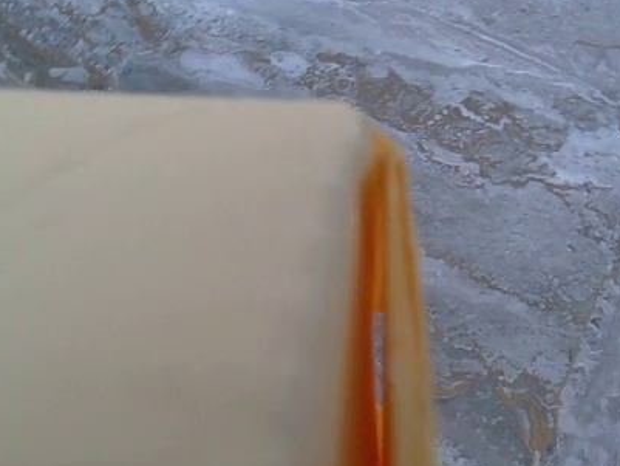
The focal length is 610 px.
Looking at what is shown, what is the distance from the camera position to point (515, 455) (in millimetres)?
212

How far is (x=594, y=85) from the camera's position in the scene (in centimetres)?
28.0

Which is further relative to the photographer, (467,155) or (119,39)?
(119,39)

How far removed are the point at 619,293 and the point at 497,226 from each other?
0.191 ft

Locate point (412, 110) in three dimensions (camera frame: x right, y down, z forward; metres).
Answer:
(0.046, -0.054, 0.273)

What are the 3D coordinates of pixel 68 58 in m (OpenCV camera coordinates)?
(-0.103, -0.075, 0.282)

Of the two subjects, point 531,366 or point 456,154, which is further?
point 456,154

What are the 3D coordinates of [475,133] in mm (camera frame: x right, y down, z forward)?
(74, -44, 268)

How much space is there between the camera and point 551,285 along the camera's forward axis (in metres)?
0.239

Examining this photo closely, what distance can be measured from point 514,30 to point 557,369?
6.54 inches

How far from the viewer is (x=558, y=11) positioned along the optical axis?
0.298 metres

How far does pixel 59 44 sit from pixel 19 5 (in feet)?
0.092

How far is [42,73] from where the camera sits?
279 millimetres

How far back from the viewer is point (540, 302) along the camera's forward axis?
0.236 metres

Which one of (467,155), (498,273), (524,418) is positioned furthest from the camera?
(467,155)

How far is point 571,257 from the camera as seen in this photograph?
24.4 centimetres

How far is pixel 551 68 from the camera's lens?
0.931 ft

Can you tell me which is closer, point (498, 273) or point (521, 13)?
point (498, 273)

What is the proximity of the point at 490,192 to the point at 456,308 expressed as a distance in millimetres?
56

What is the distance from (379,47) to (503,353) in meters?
0.152

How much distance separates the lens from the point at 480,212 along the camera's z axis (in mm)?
253

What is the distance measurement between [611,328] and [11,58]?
10.94 inches

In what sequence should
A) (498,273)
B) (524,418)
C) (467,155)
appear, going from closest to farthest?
(524,418)
(498,273)
(467,155)
